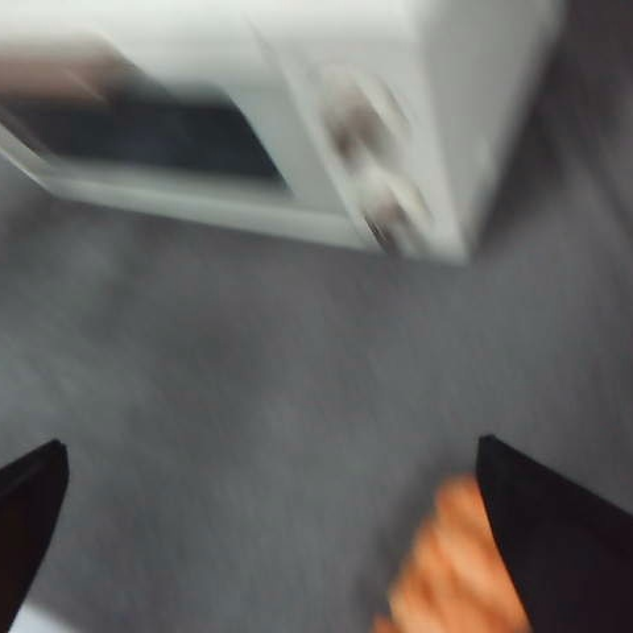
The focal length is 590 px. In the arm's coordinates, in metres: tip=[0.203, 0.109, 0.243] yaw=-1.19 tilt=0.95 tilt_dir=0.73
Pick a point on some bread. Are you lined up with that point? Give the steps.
Bread: pixel (451, 570)
Going straight down, the gripper lands at: (441, 558)
Offset right in the picture ≈ 0.004 m
Offset up in the picture ≈ -0.005 m
Picture right, in the arm's axes = (cos(yaw), sin(yaw)) = (cos(-1.19), sin(-1.19)) = (0.372, -0.928)
Picture up, in the arm's axes = (-sin(yaw), cos(yaw)) = (0.928, 0.372)
Move = offset right * picture right + offset up * picture up = 0.004 * (0.372, -0.928) + (-0.005) * (0.928, 0.372) = (-0.003, -0.006) m
Target = tip + move = (0.203, 0.109) + (-0.003, -0.006) = (0.200, 0.103) m
Distance to move = sqrt((-0.003)^2 + (-0.006)^2) = 0.007 m
Lined up (within 0.02 m)? 0.007 < 0.02, so yes
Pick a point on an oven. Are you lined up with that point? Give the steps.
Oven: pixel (235, 119)
Going straight down, the gripper lands at: (441, 558)
Offset right in the picture ≈ -0.058 m
Offset up in the picture ≈ 0.195 m
Picture right, in the arm's axes = (cos(yaw), sin(yaw)) = (cos(-1.19), sin(-1.19)) = (0.372, -0.928)
Picture up, in the arm's axes = (-sin(yaw), cos(yaw)) = (0.928, 0.372)
Move = offset right * picture right + offset up * picture up = -0.058 * (0.372, -0.928) + 0.195 * (0.928, 0.372) = (0.159, 0.126) m
Target = tip + move = (0.203, 0.109) + (0.159, 0.126) = (0.362, 0.235) m
Distance to move = sqrt(0.159^2 + 0.126^2) = 0.203 m
Lined up (within 0.02 m)? 0.203 >= 0.02, so no
